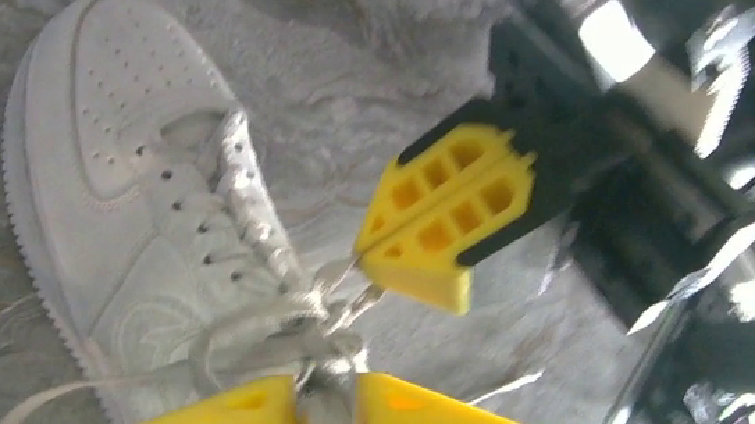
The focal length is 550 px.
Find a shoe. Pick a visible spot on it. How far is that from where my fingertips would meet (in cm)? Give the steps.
Where the fingertips would meet: at (324, 404), depth ~ 9.3 cm
Shoe: at (150, 234), depth ~ 20.0 cm
Ahead = object depth - fingertip depth = 20.0 - 9.3 = 10.7 cm
Right of the fingertips ~ -6.2 cm
Down from the fingertips ~ -2.2 cm
Total distance = sqrt(ahead**2 + right**2 + down**2) = sqrt(10.7**2 + (-6.2)**2 + (-2.2)**2) = 12.6 cm
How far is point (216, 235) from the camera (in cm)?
19.5
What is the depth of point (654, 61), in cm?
12.9
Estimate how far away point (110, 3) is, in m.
0.232
